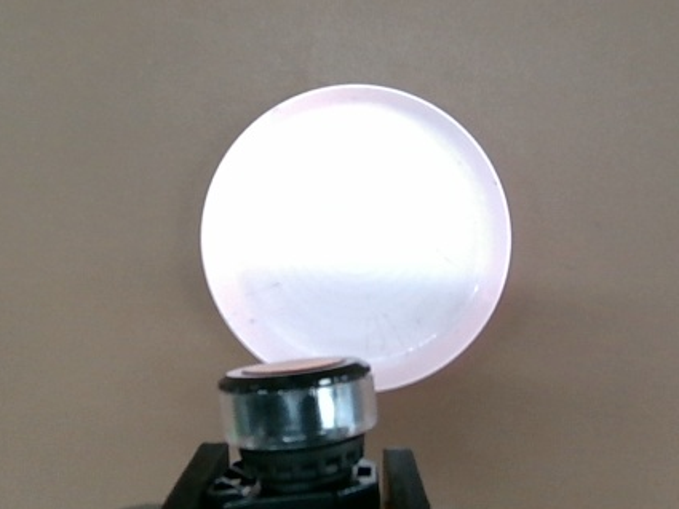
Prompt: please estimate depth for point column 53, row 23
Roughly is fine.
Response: 15 in

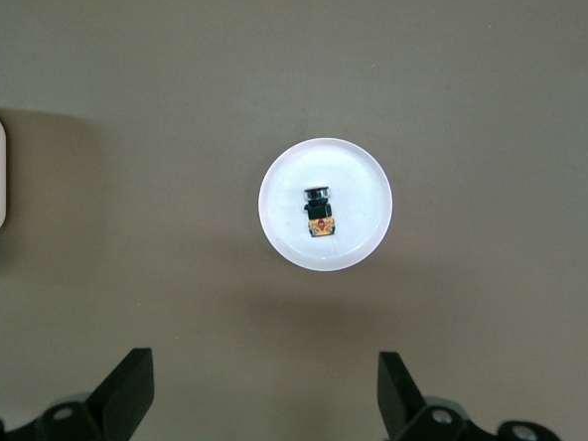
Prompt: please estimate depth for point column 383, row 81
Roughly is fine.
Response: 21 in

